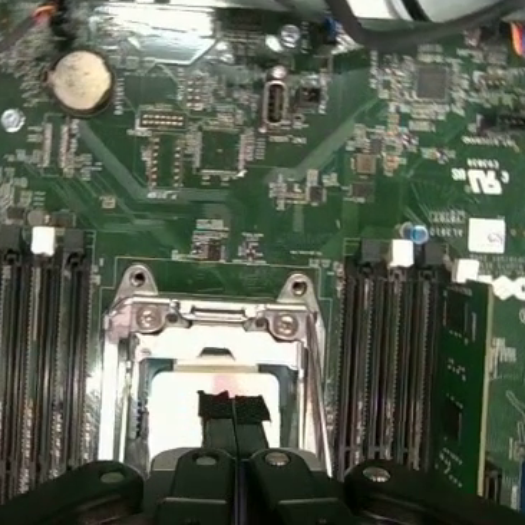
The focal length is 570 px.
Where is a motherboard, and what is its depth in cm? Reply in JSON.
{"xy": [396, 246], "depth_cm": 18.4}
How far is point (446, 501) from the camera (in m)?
0.100
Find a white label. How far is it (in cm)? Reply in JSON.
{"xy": [485, 231], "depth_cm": 20.3}
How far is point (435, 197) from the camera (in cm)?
20.3
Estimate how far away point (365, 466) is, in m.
0.111
